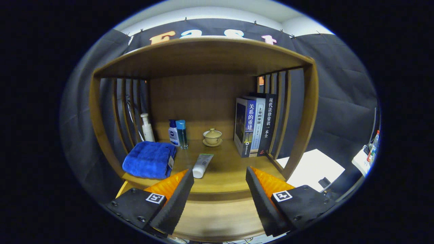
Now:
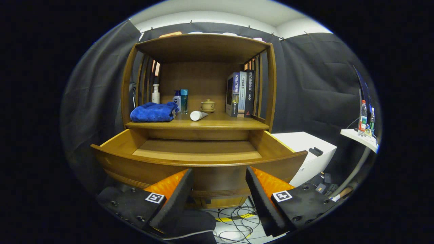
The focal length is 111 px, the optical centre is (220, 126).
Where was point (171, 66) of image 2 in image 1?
[161, 83]
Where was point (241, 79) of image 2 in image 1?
[258, 110]
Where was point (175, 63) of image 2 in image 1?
[167, 78]
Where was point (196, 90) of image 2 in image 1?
[196, 114]
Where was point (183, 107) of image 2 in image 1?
[182, 142]
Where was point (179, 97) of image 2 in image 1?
[175, 129]
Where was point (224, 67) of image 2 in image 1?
[231, 81]
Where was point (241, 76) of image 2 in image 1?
[257, 105]
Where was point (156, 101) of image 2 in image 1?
[149, 137]
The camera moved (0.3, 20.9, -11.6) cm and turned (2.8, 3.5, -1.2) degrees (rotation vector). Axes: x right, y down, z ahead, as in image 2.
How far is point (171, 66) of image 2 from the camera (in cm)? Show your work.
Match in image 1: (161, 83)
Lens distortion: too large to triangulate
Estimated depth ≈ 56.1 cm
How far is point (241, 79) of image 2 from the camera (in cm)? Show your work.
Match in image 1: (258, 110)
Lens distortion: too large to triangulate
Estimated depth ≈ 46.5 cm
